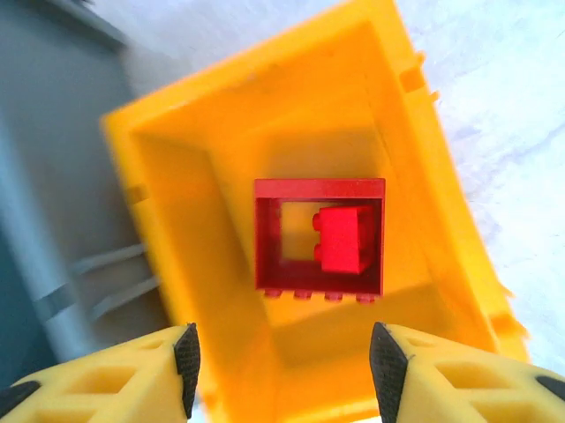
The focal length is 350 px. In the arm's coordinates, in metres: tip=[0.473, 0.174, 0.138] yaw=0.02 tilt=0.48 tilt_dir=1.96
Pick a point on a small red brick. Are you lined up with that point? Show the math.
Small red brick: at (340, 240)
Going straight down, the gripper lands at: (316, 276)
Offset right in the image ~ 0.013 m
Offset up in the image ~ 0.021 m
Image right, in the arm's axes = (cos(yaw), sin(yaw)) = (cos(0.02), sin(0.02)) = (1.000, 0.020)
Image up, in the arm's axes = (-sin(yaw), cos(yaw)) = (-0.020, 1.000)
Move = offset right * image right + offset up * image up = 0.013 * (1.000, 0.020) + 0.021 * (-0.020, 1.000) = (0.013, 0.021) m
Target = tip + move = (0.473, 0.174) + (0.013, 0.021) = (0.486, 0.195) m
Length of the move = sqrt(0.013**2 + 0.021**2) = 0.025 m
Lined up (within 0.02 m)? 0.025 >= 0.02, so no
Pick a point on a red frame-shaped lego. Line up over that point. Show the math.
Red frame-shaped lego: at (273, 247)
Going straight down, the gripper lands at: (316, 276)
Offset right in the image ~ -0.025 m
Offset up in the image ~ 0.014 m
Image right, in the arm's axes = (cos(yaw), sin(yaw)) = (cos(0.02), sin(0.02)) = (1.000, 0.020)
Image up, in the arm's axes = (-sin(yaw), cos(yaw)) = (-0.020, 1.000)
Move = offset right * image right + offset up * image up = -0.025 * (1.000, 0.020) + 0.014 * (-0.020, 1.000) = (-0.025, 0.013) m
Target = tip + move = (0.473, 0.174) + (-0.025, 0.013) = (0.448, 0.187) m
Length of the move = sqrt((-0.025)**2 + 0.013**2) = 0.028 m
Already lined up (within 0.02 m)? 0.028 >= 0.02, so no
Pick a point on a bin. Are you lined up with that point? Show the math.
Bin: at (202, 220)
Going straight down, the gripper lands at: (316, 276)
Offset right in the image ~ -0.053 m
Offset up in the image ~ 0.031 m
Image right, in the arm's axes = (cos(yaw), sin(yaw)) = (cos(0.02), sin(0.02)) = (1.000, 0.020)
Image up, in the arm's axes = (-sin(yaw), cos(yaw)) = (-0.020, 1.000)
Move = offset right * image right + offset up * image up = -0.053 * (1.000, 0.020) + 0.031 * (-0.020, 1.000) = (-0.054, 0.030) m
Target = tip + move = (0.473, 0.174) + (-0.054, 0.030) = (0.419, 0.204) m
Length of the move = sqrt((-0.054)**2 + 0.030**2) = 0.062 m
Lined up (within 0.02 m)? 0.062 >= 0.02, so no
